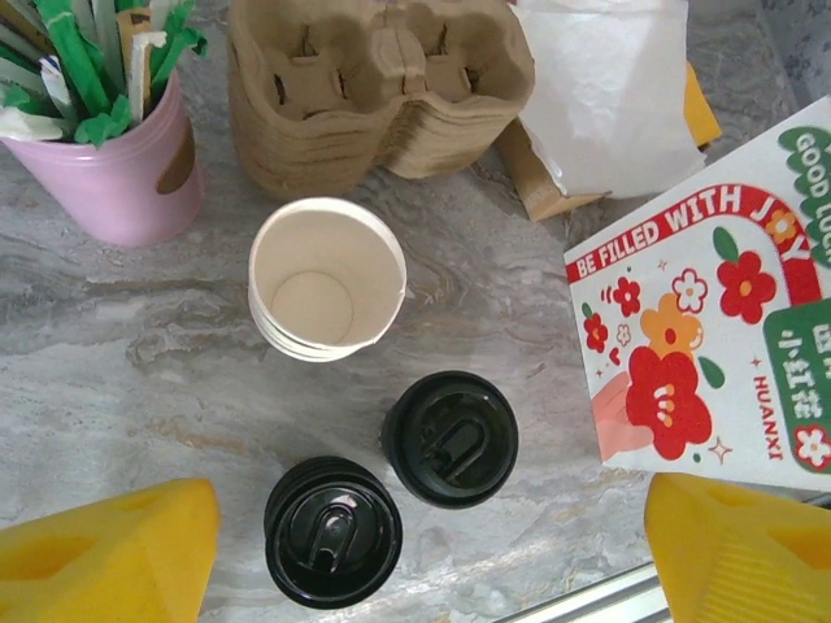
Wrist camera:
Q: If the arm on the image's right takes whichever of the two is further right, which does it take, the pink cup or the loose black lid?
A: the loose black lid
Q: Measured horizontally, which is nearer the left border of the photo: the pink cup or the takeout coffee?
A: the pink cup
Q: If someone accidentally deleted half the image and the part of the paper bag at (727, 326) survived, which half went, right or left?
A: left
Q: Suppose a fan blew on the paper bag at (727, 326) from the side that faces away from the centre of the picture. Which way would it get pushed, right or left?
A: left
